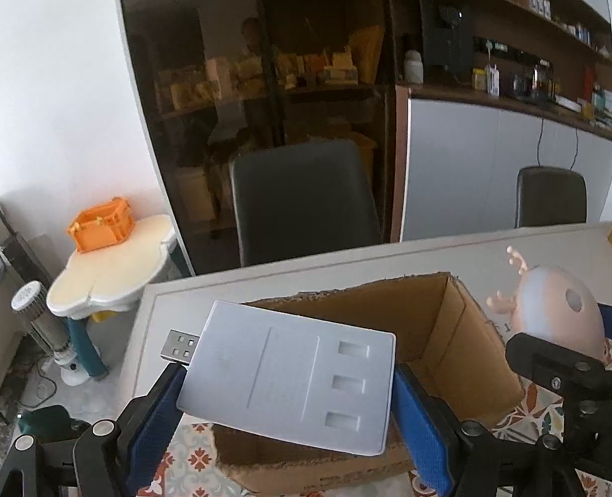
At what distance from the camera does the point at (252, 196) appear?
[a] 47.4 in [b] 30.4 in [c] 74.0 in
b
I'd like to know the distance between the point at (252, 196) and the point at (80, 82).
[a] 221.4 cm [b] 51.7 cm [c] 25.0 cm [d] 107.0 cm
d
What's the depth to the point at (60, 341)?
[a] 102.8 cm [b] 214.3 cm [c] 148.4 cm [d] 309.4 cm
a
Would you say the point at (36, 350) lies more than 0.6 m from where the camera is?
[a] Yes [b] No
a
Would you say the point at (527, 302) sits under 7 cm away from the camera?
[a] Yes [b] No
b
